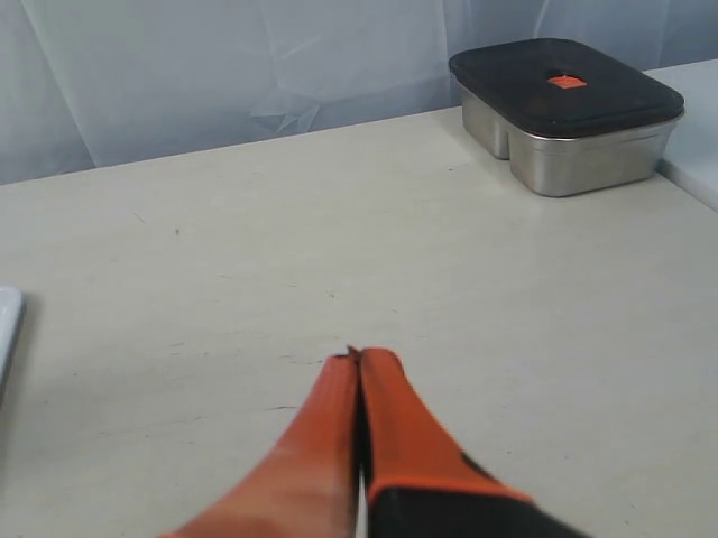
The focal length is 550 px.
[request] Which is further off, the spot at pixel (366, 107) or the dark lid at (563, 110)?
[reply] The spot at pixel (366, 107).
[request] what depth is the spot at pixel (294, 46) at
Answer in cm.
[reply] 66.2 cm.
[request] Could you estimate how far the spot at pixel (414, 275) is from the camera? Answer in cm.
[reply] 42.6 cm.
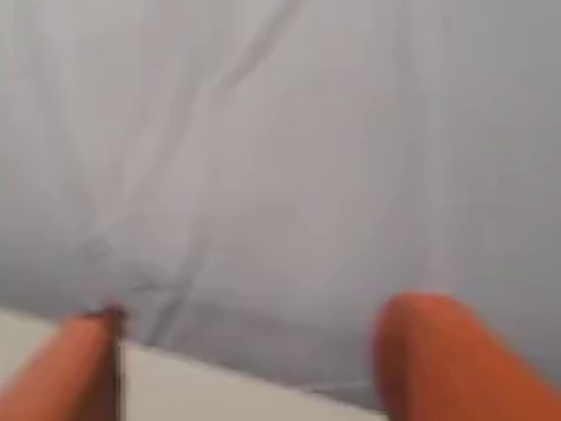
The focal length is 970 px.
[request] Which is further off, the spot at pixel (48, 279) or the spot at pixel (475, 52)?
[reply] The spot at pixel (48, 279).
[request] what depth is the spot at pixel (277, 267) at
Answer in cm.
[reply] 70.9 cm.
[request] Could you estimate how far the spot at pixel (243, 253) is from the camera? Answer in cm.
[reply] 71.7 cm.
